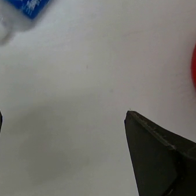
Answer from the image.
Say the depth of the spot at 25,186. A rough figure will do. 0.34 m.
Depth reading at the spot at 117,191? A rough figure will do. 0.39 m.
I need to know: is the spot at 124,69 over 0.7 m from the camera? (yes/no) No.
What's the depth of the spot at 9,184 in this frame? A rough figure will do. 0.34 m.
